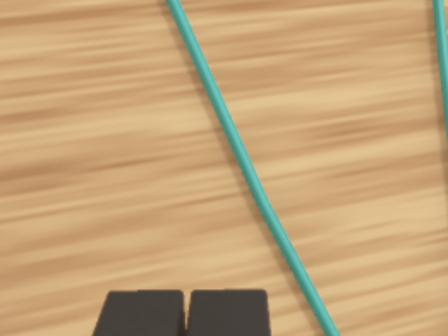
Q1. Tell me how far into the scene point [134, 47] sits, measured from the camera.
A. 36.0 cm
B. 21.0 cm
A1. B

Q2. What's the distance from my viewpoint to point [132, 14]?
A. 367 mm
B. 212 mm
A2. B

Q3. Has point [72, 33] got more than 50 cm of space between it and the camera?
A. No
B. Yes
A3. A

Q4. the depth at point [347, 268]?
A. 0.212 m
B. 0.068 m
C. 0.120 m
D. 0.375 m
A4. A

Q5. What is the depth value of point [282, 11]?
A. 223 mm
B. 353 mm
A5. A

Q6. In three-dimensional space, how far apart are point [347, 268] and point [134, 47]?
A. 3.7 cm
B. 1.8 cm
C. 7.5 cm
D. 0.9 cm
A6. C

